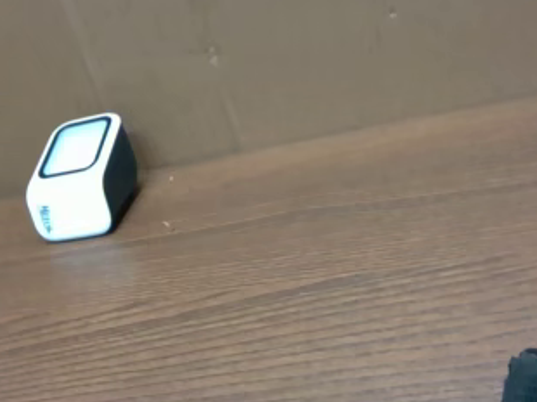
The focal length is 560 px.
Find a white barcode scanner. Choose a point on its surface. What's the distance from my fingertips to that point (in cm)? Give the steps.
Where the fingertips would meet: pixel (238, 375), depth: about 9.5 cm
White barcode scanner: pixel (80, 191), depth: about 55.5 cm
Forward = object depth - fingertip depth = 55.5 - 9.5 = 46.0 cm
Right of the fingertips: about -15.6 cm
Down from the fingertips: about -1.3 cm
Straight-line distance = sqrt(forward^2 + right^2 + down^2) = sqrt(46.0^2 + (-15.6)^2 + (-1.3)^2) = 48.6 cm
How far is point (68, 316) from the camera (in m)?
0.461
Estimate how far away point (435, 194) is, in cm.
46.6
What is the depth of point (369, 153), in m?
0.566
